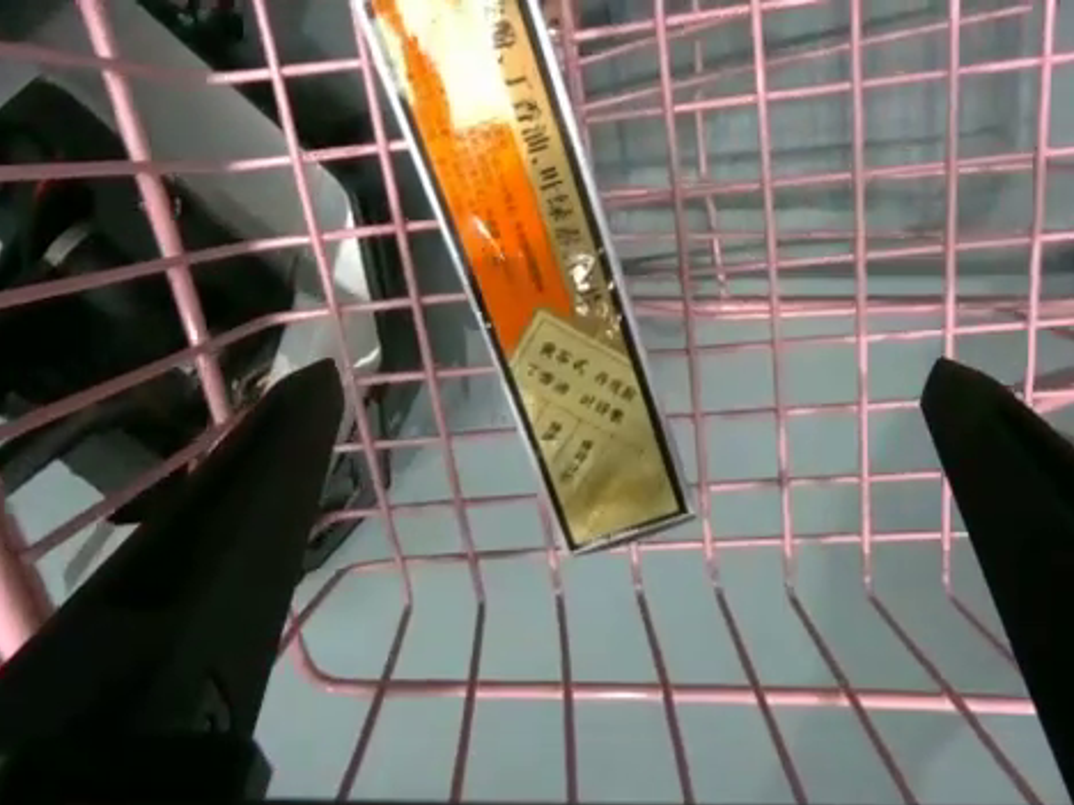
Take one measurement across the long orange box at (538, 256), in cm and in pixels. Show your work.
Actual span: about 3.2 cm
Opposite edges: (467, 280), (604, 236)
Apparent span = sqrt((604 - 467)^2 + (280 - 236)^2) = 144 px
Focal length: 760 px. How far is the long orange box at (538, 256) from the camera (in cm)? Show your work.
Depth = focal length * actual span / apparent span = 760 * 3.2 / 144 = 16.9 cm
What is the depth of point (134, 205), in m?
0.647
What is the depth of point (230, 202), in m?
0.637
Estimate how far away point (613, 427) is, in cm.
18.0
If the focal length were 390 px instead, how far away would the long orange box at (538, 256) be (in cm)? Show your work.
Depth = focal length * actual span / apparent span = 390 * 3.2 / 144 = 8.7 cm
